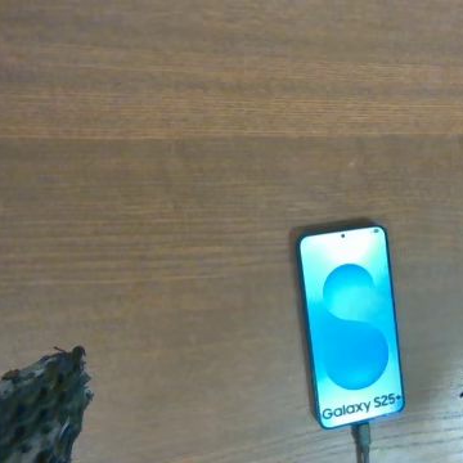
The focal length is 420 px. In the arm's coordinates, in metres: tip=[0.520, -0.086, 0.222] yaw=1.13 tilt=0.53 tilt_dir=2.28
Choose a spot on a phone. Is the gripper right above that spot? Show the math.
Phone: at (344, 259)
Where the gripper would land: (212, 282)
Gap right in the picture ≈ 0.101 m
Gap up in the picture ≈ 0.019 m
Picture right, in the arm's axes = (cos(yaw), sin(yaw)) = (cos(1.13), sin(1.13)) = (0.427, 0.904)
Picture up, in the arm's axes = (-sin(yaw), cos(yaw)) = (-0.904, 0.427)
Move = gap right * picture right + gap up * picture up = 0.101 * (0.427, 0.904) + 0.019 * (-0.904, 0.427) = (0.026, 0.099) m
Target = tip + move = (0.520, -0.086) + (0.026, 0.099) = (0.546, 0.013) m
Length of the move = sqrt(0.026^2 + 0.099^2) = 0.102 m
Lined up (within 0.02 m)? 0.102 >= 0.02, so no
